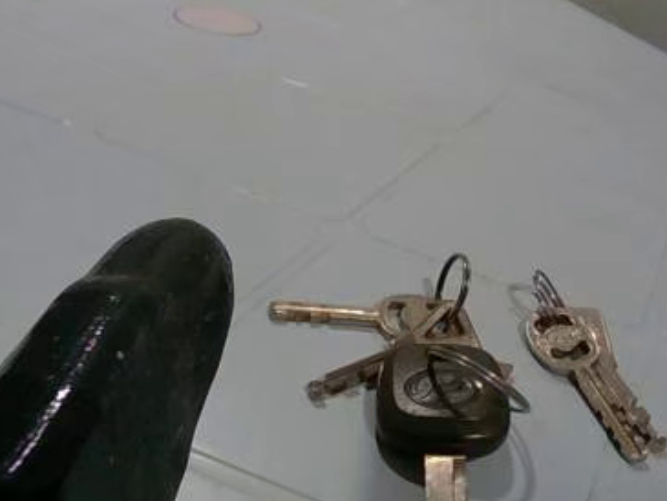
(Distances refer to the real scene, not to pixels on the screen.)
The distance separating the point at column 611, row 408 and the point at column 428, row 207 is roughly 11.2 cm.
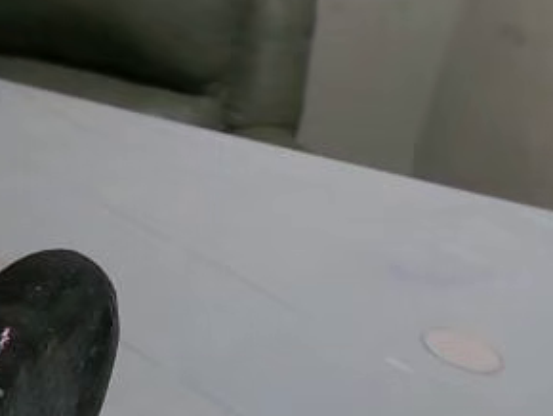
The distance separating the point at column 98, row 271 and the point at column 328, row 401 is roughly 28.1 cm.
